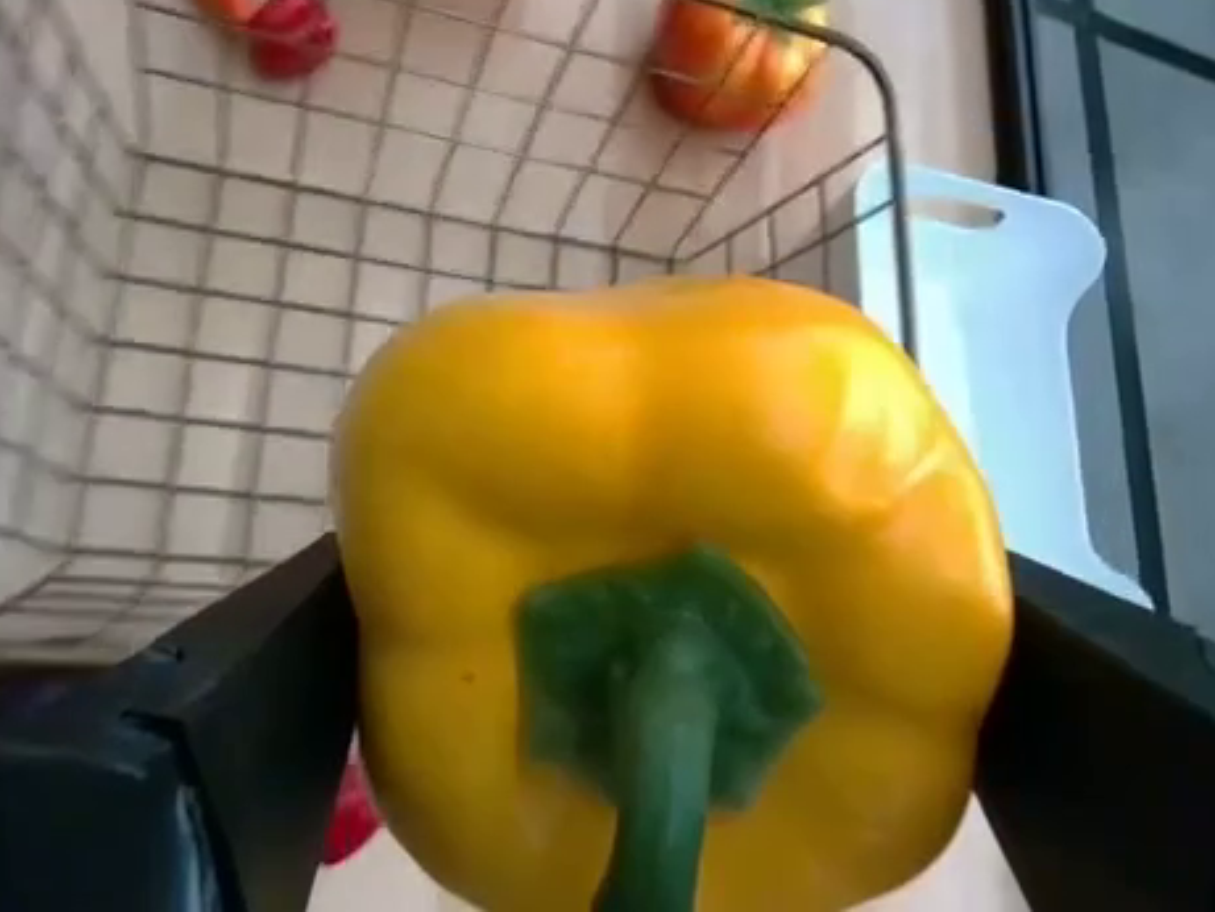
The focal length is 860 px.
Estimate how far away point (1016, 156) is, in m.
0.491
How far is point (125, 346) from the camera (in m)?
0.310
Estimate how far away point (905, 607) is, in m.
0.080
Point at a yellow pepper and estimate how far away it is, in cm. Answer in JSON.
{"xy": [670, 539], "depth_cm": 8.1}
